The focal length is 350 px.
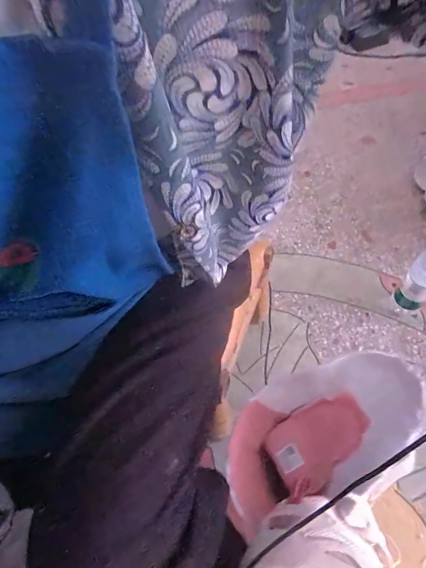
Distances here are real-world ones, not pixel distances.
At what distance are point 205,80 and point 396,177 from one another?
89.6cm

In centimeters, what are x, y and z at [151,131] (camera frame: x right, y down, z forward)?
(-3.1, -8.0, 20.1)

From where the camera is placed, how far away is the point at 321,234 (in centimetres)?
86.5

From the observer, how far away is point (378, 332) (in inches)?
28.20

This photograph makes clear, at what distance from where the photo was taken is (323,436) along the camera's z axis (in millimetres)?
369

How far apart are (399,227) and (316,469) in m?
0.677

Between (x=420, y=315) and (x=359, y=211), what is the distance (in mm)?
312

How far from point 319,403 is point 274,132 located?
28.9cm

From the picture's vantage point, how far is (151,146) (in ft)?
0.683

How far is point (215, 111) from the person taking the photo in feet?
0.710

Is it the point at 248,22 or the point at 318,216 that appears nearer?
the point at 248,22

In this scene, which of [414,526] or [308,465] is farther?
[414,526]

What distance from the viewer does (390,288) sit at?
76.4cm

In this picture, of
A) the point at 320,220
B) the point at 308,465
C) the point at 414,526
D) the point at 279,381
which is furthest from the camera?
the point at 320,220

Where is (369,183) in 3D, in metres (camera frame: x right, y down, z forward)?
(0.418, -0.262, 0.923)

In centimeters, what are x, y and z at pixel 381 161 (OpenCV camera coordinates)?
(47.6, -34.0, 97.7)

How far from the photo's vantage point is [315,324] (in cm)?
74.3

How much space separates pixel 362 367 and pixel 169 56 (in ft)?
1.038

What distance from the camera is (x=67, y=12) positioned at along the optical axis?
0.166m

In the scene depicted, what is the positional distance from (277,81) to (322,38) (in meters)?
0.036

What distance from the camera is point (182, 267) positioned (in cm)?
30.6

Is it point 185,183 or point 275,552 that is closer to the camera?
point 185,183

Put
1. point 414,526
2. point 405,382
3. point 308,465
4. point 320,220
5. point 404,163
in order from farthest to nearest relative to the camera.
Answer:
point 404,163 → point 320,220 → point 414,526 → point 308,465 → point 405,382
